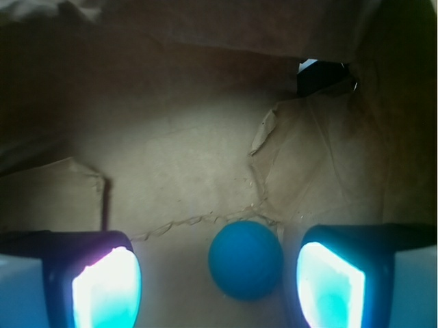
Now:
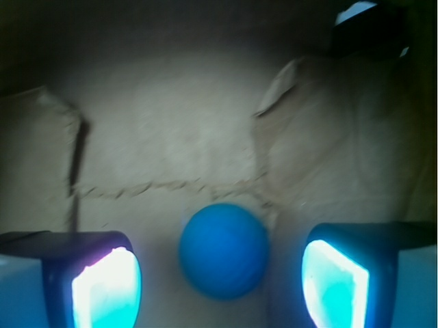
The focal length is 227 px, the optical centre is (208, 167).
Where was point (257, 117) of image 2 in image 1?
[252, 156]
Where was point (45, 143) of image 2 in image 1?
[74, 203]
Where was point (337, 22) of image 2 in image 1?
[299, 70]
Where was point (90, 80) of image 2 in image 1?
[107, 144]
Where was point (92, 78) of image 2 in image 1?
[108, 142]
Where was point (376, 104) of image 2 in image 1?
[342, 128]
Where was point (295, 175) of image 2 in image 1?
[290, 195]
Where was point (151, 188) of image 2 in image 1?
[173, 227]
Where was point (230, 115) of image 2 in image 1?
[228, 155]
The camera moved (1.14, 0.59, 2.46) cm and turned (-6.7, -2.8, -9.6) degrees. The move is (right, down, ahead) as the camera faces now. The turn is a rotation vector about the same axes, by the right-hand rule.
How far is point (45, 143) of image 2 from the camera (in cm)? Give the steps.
Same point in image 1: (74, 203)
Lens distortion: too large to triangulate
Estimated depth: about 12.1 cm
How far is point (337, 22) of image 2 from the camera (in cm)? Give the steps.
Same point in image 1: (299, 70)
Lens distortion: too large to triangulate
Estimated depth: about 10.5 cm
